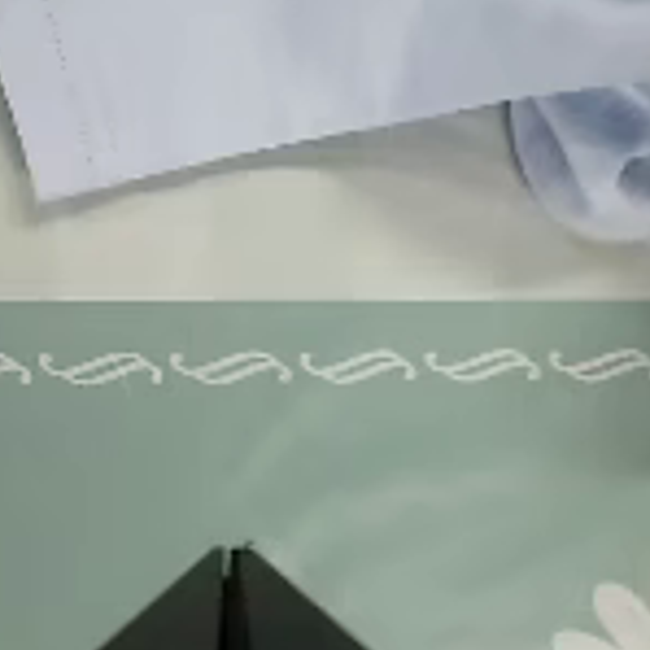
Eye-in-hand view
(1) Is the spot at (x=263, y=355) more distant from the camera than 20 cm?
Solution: Yes
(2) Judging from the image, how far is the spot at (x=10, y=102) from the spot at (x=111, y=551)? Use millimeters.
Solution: Approx. 135 mm
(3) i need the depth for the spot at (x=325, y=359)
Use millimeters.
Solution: Approx. 299 mm
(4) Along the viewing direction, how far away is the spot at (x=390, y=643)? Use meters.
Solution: Approx. 0.322 m
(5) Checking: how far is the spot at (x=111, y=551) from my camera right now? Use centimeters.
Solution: Approx. 29.8 cm
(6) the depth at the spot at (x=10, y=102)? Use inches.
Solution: Approx. 10.5 in
